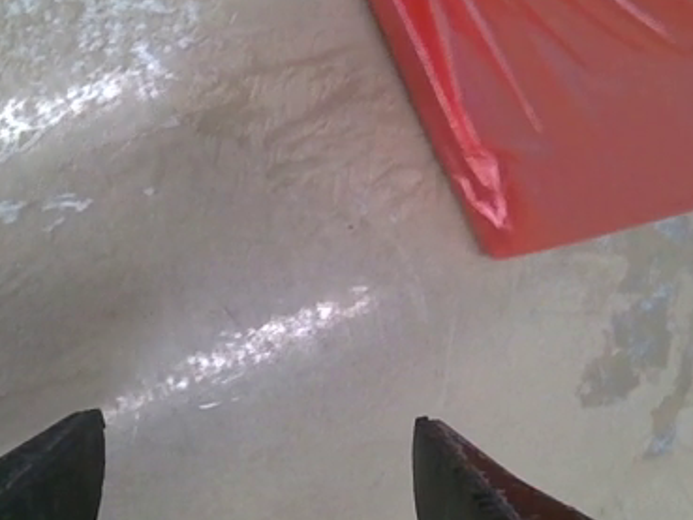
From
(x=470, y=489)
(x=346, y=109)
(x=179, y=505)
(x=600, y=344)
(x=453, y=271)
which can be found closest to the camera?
(x=470, y=489)

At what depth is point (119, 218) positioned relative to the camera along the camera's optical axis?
0.691 ft

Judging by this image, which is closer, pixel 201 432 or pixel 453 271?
pixel 201 432

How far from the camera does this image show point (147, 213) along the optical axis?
21.5cm

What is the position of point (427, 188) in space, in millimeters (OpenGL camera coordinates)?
(28, 25, -266)

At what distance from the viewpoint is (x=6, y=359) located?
19.6cm

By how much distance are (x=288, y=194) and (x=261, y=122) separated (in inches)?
0.94

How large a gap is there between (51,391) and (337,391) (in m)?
0.095

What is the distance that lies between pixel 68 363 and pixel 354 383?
98mm

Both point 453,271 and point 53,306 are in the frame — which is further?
point 453,271

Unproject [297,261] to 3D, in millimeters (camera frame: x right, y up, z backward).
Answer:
(-16, -1, -241)

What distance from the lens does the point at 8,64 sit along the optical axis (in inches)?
7.62

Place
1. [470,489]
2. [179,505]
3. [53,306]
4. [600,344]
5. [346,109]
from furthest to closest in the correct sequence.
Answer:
1. [600,344]
2. [346,109]
3. [179,505]
4. [53,306]
5. [470,489]

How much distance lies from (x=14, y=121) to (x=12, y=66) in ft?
0.047

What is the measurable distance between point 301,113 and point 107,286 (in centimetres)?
8.3

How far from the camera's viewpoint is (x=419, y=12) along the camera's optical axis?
0.795 feet

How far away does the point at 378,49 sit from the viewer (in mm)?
252

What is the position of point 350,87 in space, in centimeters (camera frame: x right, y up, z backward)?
(0.1, 5.7, -24.8)

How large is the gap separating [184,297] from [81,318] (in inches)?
1.25

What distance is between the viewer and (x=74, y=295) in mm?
205

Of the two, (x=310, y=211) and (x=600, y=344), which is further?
(x=600, y=344)

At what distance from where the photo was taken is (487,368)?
0.286 meters

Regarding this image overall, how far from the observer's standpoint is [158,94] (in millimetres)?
215
